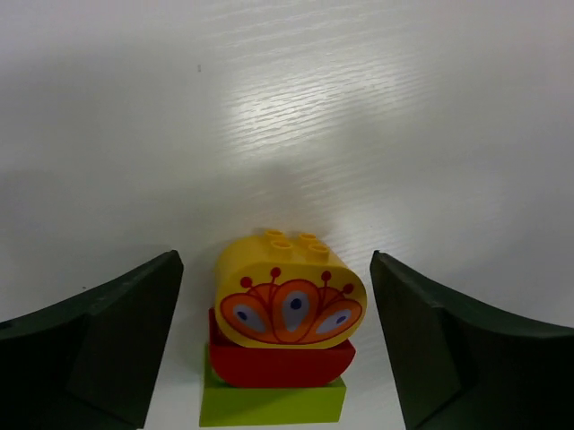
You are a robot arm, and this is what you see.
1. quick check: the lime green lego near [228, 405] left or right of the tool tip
left
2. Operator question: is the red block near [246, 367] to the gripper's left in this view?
yes
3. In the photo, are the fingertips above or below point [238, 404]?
above
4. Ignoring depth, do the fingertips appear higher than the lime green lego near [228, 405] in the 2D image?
yes
